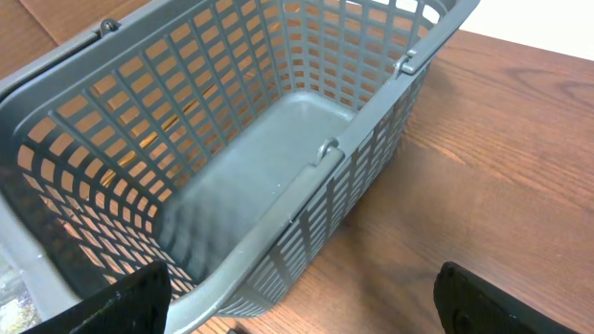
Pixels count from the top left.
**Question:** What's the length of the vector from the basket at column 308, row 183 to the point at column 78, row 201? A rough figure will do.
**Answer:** 278mm

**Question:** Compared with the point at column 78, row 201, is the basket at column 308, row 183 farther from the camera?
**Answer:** no

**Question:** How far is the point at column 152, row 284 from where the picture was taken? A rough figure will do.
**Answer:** 89mm

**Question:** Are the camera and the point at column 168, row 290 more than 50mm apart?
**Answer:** yes

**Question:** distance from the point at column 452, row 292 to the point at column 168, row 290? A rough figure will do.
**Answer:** 87mm

